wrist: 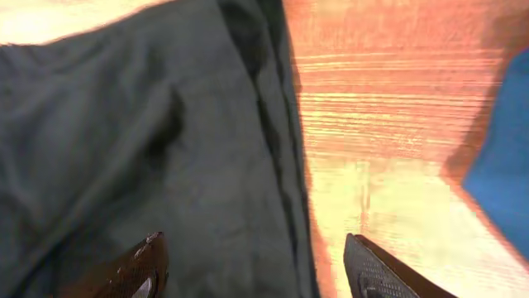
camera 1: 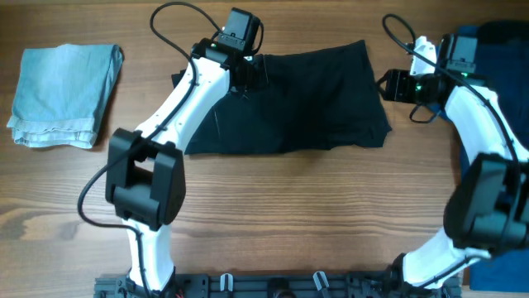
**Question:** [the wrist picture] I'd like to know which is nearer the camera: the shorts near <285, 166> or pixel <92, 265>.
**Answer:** the shorts near <285, 166>

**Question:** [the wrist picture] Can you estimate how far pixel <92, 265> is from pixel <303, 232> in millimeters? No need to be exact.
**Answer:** 183 millimetres

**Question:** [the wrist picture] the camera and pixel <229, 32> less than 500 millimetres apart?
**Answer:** yes

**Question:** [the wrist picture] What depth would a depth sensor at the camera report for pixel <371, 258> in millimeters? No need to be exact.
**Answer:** 77 millimetres

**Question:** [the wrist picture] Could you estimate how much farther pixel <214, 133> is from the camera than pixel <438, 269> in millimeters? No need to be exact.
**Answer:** 47 millimetres

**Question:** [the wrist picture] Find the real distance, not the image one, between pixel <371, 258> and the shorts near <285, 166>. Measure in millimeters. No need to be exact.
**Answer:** 112 millimetres

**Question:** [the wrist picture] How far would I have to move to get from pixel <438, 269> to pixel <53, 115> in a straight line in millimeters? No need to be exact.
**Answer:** 332 millimetres

